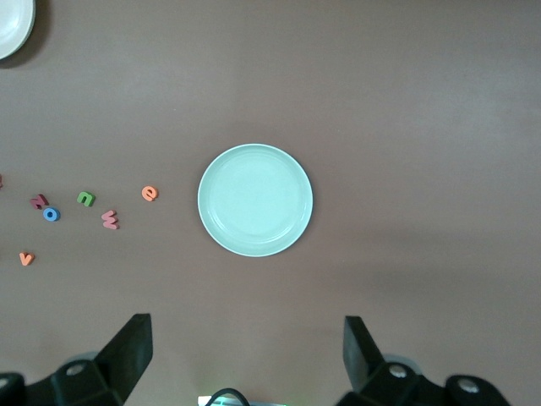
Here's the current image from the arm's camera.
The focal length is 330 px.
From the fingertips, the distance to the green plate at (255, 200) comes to 42.7 cm.
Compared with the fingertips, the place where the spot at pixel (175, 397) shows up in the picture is lower.
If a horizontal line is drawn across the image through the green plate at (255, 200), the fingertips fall below it.
